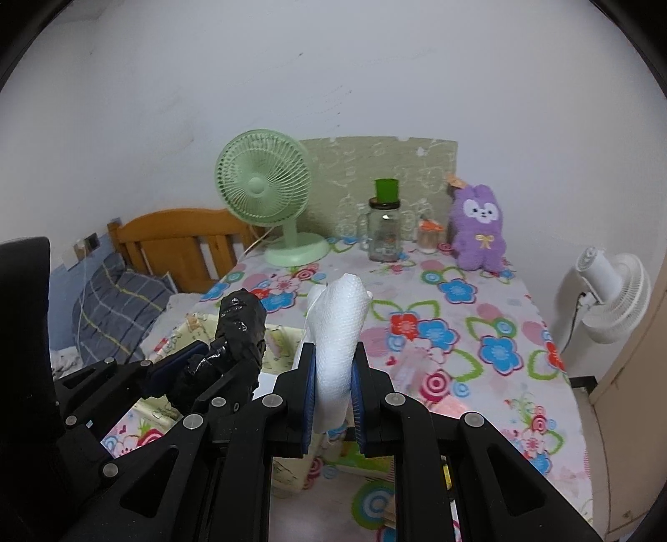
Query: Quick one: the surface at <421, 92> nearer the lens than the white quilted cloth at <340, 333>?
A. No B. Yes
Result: A.
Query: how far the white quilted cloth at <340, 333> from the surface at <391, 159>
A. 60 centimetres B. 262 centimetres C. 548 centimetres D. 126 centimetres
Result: A.
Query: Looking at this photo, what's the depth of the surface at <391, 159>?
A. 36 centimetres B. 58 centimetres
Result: B.
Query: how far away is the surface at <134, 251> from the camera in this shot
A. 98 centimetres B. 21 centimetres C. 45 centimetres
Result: A.
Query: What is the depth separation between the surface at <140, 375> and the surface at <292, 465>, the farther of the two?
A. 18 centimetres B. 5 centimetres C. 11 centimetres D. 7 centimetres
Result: D.
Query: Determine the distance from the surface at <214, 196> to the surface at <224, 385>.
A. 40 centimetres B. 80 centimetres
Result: B.
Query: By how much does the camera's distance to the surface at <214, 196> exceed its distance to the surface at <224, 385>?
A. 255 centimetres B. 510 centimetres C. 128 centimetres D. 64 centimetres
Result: D.
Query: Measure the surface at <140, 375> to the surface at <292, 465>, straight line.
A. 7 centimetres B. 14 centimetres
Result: B.
